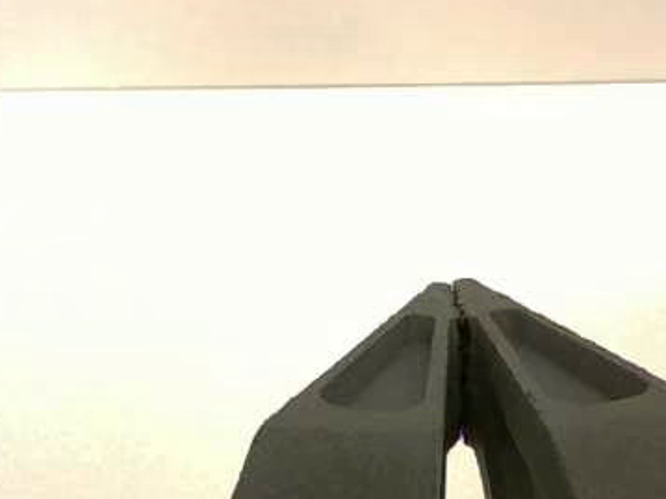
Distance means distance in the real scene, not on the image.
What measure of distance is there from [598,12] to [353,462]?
50.9 cm

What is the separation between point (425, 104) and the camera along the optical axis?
55.3 centimetres

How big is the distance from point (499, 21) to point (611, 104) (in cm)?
10.0

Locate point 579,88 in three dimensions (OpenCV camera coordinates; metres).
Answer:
(0.178, -0.116, 0.559)

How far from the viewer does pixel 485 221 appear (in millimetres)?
494

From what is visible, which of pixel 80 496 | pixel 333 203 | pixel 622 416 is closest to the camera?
pixel 622 416

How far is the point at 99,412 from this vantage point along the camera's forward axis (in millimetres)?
443

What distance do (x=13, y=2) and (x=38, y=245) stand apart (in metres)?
0.162

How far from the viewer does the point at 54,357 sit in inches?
18.10

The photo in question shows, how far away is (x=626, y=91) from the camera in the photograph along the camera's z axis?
552 mm

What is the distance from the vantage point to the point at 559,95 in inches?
21.78

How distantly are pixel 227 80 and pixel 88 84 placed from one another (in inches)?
3.87

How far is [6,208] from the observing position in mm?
515

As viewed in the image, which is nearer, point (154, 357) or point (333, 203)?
point (154, 357)

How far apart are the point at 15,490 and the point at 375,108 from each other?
31.4cm

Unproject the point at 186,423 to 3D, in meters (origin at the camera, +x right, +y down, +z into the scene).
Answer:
(-0.075, 0.090, 0.439)

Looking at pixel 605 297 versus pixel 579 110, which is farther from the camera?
pixel 579 110

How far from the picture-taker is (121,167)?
1.742 feet

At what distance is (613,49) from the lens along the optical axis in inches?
21.51

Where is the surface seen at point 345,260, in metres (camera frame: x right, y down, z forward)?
(0.009, 0.006, 0.483)

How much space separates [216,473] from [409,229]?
7.00 inches

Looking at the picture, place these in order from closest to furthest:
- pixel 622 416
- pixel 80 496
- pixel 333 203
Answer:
pixel 622 416 < pixel 80 496 < pixel 333 203

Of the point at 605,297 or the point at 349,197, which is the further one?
the point at 349,197
